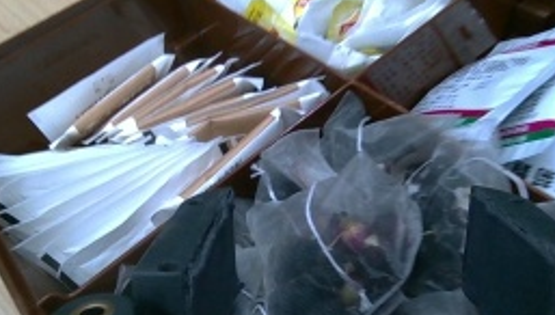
I'm trying to figure out if pixel x=33, y=59 or pixel x=456, y=236 is closer to the camera. Which? Return JSON. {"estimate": "pixel x=456, y=236"}
Estimate how far pixel x=33, y=59 lies from pixel x=456, y=236 in the physical scene. Answer in m. Return JSON. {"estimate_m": 0.19}
Given 0.09 m, is pixel x=5, y=313 nearer the camera than that? Return JSON. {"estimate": false}
